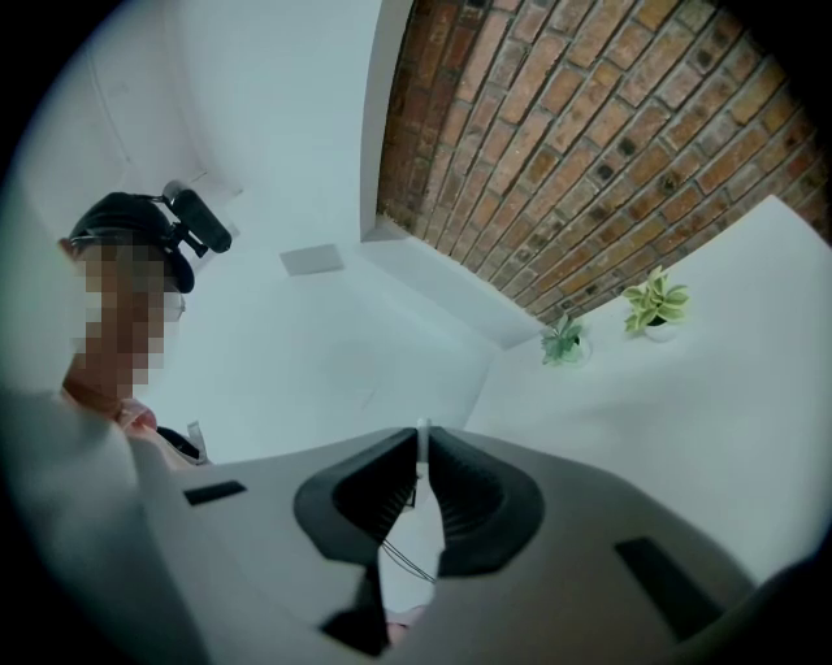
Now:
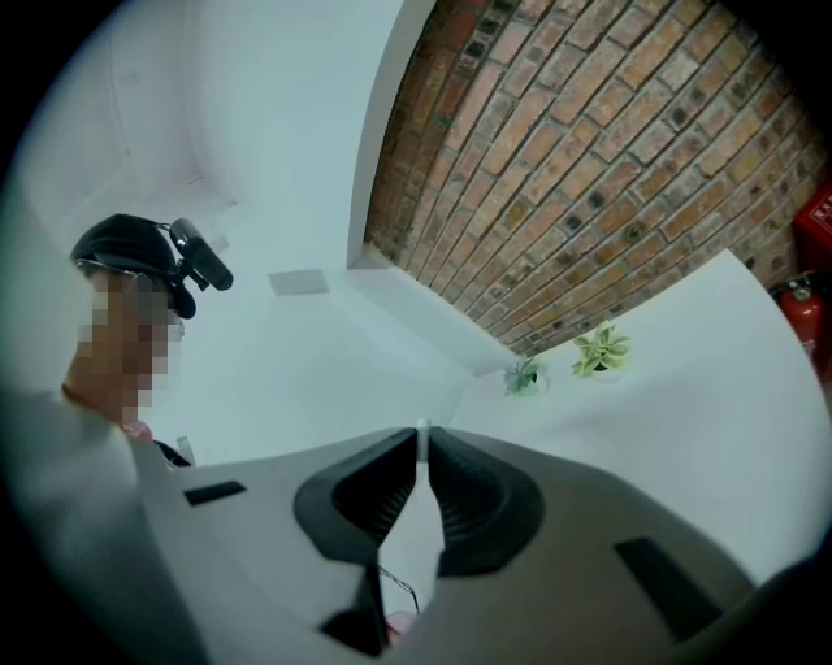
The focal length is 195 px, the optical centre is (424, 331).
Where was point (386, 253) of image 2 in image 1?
[401, 223]
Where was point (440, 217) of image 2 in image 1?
[457, 175]
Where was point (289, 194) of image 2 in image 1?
[294, 169]
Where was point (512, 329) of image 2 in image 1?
[542, 296]
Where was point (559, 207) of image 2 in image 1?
[588, 155]
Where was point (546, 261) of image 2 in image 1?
[578, 217]
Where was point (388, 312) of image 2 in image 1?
[407, 283]
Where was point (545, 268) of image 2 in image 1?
[577, 224]
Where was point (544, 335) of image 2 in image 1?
[576, 302]
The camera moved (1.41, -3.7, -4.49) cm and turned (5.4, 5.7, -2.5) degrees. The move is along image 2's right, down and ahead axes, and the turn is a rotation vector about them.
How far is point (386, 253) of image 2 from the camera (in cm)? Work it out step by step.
Same point in image 1: (401, 223)
Lens distortion: too large to triangulate
Depth by eye ≈ 77.7 cm
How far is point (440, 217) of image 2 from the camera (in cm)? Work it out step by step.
Same point in image 1: (457, 175)
Lens distortion: too large to triangulate
Depth by eye ≈ 55.5 cm
